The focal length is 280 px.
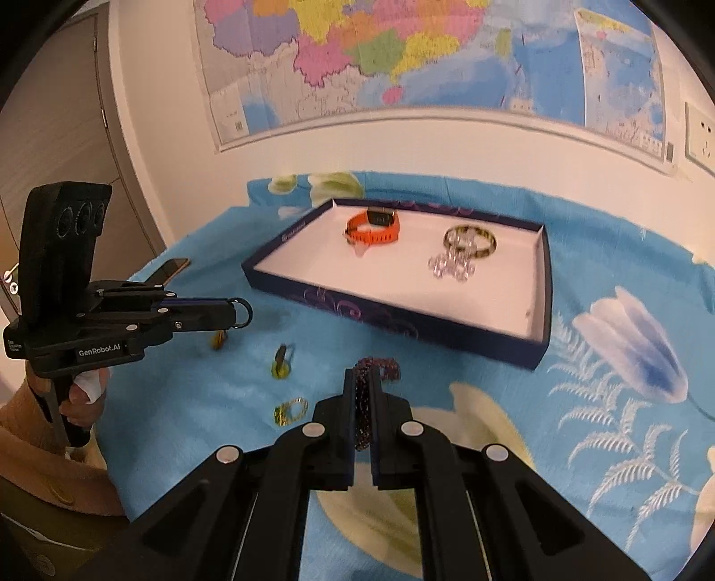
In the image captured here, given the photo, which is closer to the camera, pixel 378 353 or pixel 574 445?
pixel 574 445

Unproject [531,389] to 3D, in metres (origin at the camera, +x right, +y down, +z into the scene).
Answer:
(0.119, 0.055, 0.157)

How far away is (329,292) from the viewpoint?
0.227m

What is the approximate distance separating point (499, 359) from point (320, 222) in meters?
0.296

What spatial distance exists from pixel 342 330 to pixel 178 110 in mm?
885

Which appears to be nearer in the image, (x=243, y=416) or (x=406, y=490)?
(x=406, y=490)

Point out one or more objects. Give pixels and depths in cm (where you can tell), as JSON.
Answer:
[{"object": "green stone", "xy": [291, 409], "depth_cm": 17.9}, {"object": "purple beaded bracelet", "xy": [363, 389]}, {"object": "phone", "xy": [172, 270], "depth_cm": 36.6}, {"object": "green-stone ring", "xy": [282, 362]}]

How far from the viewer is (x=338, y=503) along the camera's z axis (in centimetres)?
12.6

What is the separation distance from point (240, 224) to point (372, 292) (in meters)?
0.337

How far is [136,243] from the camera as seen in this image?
3.163ft

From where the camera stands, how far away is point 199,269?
1.165 feet

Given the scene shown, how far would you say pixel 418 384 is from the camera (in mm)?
179

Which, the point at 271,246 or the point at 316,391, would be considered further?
the point at 271,246

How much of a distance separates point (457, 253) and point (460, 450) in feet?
0.770

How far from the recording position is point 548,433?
13.0cm

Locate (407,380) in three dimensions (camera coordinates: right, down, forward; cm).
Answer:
(3.3, 4.9, 18.3)

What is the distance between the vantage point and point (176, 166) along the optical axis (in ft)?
2.401

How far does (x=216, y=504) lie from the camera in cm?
4.7
